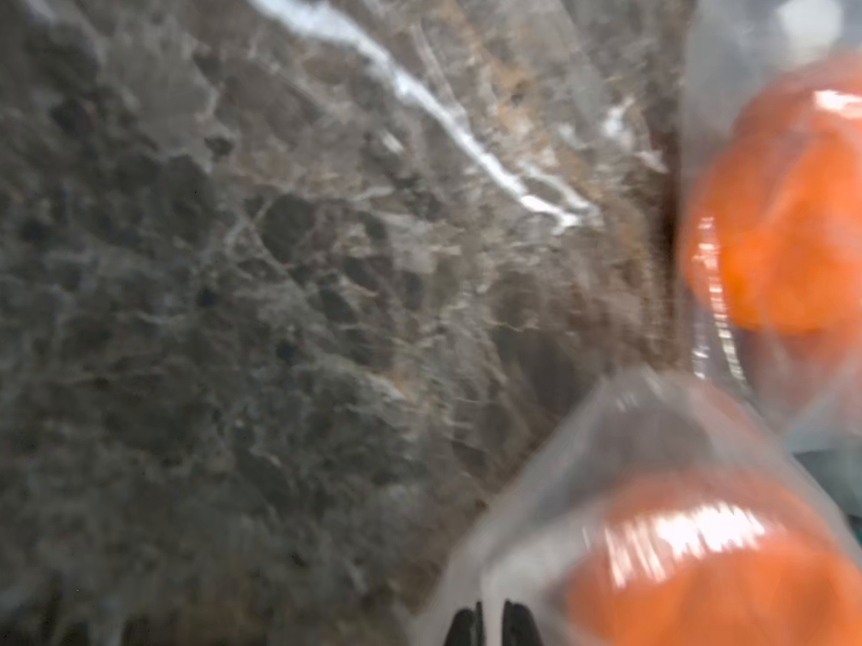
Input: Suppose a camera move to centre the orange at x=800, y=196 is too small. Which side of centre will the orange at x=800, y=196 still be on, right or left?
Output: Right
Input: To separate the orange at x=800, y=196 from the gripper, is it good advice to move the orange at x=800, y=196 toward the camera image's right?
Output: Yes
